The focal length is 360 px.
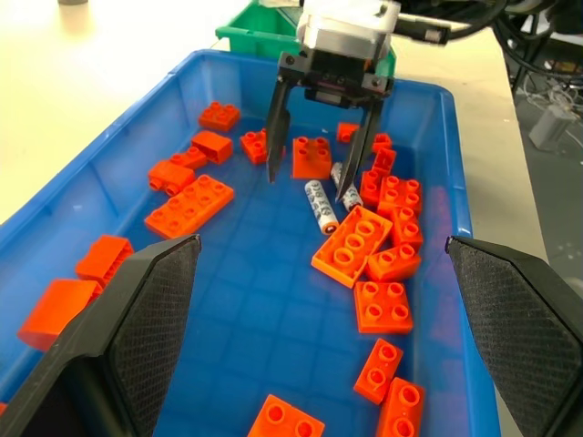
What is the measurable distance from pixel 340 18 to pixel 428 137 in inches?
5.11

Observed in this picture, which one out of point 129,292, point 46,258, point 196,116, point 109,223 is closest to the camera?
point 129,292

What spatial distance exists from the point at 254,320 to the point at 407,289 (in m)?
0.093

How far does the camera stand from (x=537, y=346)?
6.4 cm

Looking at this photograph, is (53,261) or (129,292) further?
(53,261)

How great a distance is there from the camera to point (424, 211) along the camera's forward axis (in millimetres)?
236

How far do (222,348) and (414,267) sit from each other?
12.0 cm

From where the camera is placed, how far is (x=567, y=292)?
0.066 metres

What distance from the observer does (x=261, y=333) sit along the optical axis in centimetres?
19.8

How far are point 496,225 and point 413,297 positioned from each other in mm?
102

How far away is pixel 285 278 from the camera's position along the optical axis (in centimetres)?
22.3

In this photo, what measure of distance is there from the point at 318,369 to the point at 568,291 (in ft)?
0.465

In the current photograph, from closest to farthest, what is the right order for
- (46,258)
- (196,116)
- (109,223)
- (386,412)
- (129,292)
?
1. (129,292)
2. (386,412)
3. (46,258)
4. (109,223)
5. (196,116)

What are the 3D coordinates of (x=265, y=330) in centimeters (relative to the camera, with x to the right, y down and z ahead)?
(-1.5, 6.2, 19.9)

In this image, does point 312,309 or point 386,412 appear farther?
point 312,309

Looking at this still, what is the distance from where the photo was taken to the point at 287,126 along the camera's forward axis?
0.267 meters

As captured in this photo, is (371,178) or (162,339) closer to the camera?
(162,339)

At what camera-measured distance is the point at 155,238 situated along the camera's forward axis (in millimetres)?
241

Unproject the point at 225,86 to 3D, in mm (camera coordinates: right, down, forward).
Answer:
(-62, -126, 336)

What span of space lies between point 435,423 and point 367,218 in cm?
13.0

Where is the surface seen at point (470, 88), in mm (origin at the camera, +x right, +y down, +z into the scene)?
(209, -154, 416)

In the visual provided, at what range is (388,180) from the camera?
255 millimetres

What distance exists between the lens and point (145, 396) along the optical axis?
0.065 meters
